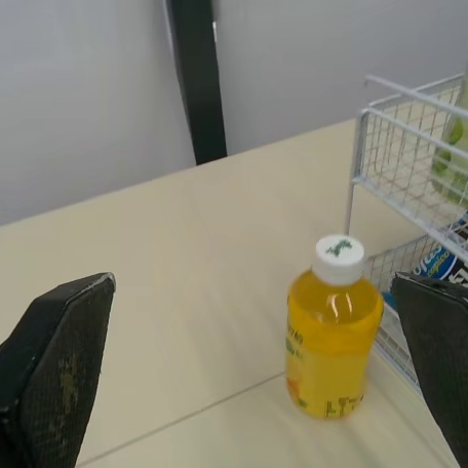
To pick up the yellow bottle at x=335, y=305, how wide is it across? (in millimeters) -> 54 mm
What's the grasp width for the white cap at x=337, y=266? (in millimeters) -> 28 mm
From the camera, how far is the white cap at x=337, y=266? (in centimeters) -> 23.2 cm
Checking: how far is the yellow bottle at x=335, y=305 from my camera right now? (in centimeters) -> 24.6 cm
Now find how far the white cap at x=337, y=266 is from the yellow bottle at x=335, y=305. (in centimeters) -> 2.8 cm
